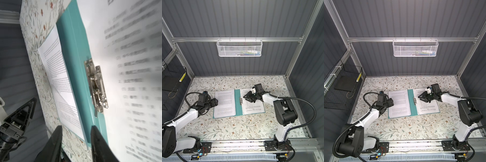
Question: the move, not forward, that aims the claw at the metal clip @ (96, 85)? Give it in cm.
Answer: right: 4 centimeters; up: 0 centimeters

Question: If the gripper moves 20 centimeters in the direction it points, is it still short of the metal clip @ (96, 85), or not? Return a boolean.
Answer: false

